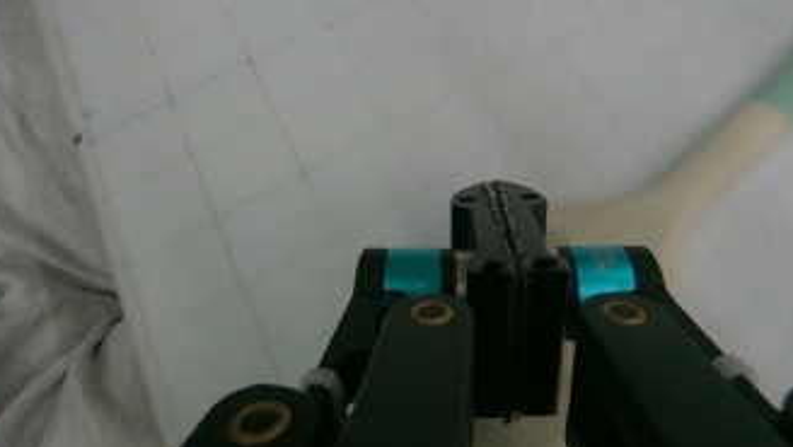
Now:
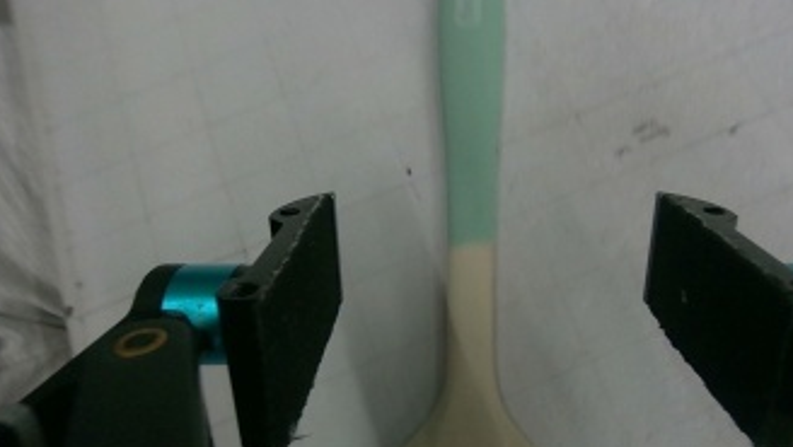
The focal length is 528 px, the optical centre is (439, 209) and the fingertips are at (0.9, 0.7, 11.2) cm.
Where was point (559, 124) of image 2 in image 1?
out of view
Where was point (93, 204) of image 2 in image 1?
[98, 49]
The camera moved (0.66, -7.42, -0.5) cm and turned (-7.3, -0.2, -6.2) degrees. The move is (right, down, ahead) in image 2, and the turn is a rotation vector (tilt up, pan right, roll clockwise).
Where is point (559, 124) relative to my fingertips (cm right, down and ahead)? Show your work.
In image 1: out of view, so can't triangulate
Depth by eye ~ 14.1 cm
Right of the camera = (x - centre x) * depth / focal length = (559 - 439) * 14.1 / 528 = 3.2 cm
Down from the camera = (y - centre y) * depth / focal length = (124 - 209) * 14.1 / 528 = -2.3 cm
Offset = (right, down, depth) - fingertips = (3.2, -2.3, 14.1) - (0.9, 0.7, 11.2) = (2.3, -3.0, 2.9) cm
Between the fingers? no
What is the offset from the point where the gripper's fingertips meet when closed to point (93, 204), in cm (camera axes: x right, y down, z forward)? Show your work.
In image 1: (98, 49)
Lens distortion: small
With the camera's turn undone = (98, 49) rotated by (7.3, 0.2, 6.2) degrees = (106, -66)
Shift in y = -66 - 204 = -270 px
Pixels from centre = -66 - 209 = -275 px
Depth = (focal length * move down - pixels from centre * move ahead) / shift = (528 * (-7.42) - (-275) * (-0.5)) / (-270) = (-3917.76 - 137.5) / (-270) = -4055.26 / (-270) = 15.0 cm
Right of the camera = (x - centre x) * depth / focal length = (93 - 439) * 15.0 / 528 = -9.8 cm
Down from the camera = (y - centre y) * depth / focal length = (204 - 209) * 15.0 / 528 = -0.1 cm
Offset = (right, down, depth) - fingertips = (-9.8, -0.1, 15.0) - (0.9, 0.7, 11.2) = (-10.7, -0.8, 3.8) cm
Between the fingers? no
